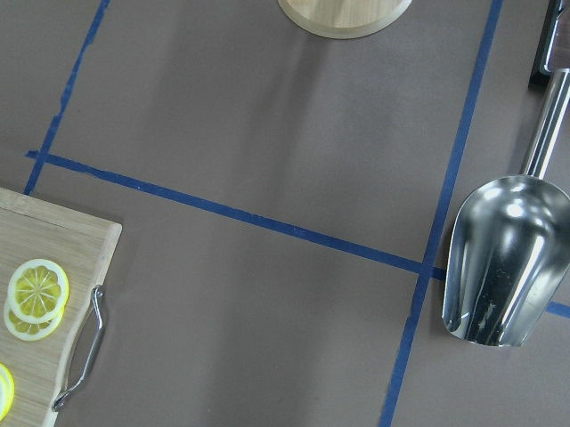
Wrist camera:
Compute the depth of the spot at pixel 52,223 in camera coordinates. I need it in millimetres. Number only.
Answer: 398
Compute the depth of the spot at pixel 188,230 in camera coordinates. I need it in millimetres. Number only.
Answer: 400
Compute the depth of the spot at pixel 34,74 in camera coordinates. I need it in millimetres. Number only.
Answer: 442
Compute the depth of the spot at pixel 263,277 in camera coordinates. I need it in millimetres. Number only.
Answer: 386
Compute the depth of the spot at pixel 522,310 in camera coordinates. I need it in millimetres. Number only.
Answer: 337
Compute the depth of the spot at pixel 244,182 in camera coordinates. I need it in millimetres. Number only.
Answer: 402
